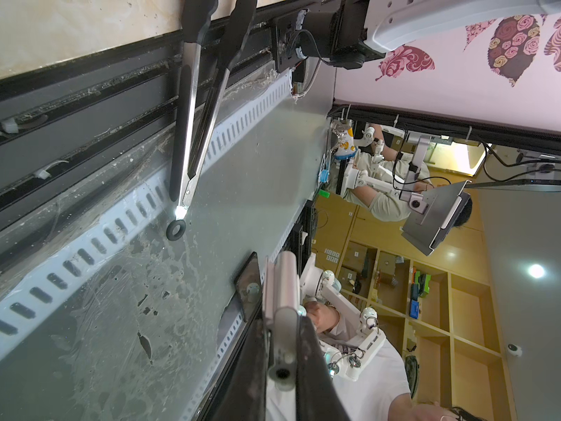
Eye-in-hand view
<question>Is the separation between point [419, 200] and the camera under 500 mm?</question>
<answer>No</answer>
<question>Which one's nearer, point [25, 224] or point [240, 61]?</question>
<answer>Point [25, 224] is in front.</answer>
<question>Give me the depth of point [100, 185].</question>
<answer>About 179 mm from the camera.</answer>
<question>For my depth test, please say which of point [293, 25] and point [7, 38] is the farther object.</question>
<answer>Point [293, 25] is more distant.</answer>
